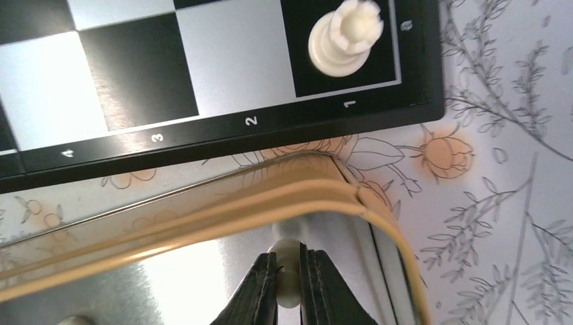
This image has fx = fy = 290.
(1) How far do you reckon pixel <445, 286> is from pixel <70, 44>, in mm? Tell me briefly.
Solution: Close to 165mm.
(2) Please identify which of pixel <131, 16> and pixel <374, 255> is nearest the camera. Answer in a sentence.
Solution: Pixel <131, 16> is nearer the lens.
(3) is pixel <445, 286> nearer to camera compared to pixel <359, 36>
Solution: No.
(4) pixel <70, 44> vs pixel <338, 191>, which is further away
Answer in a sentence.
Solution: That's pixel <70, 44>.
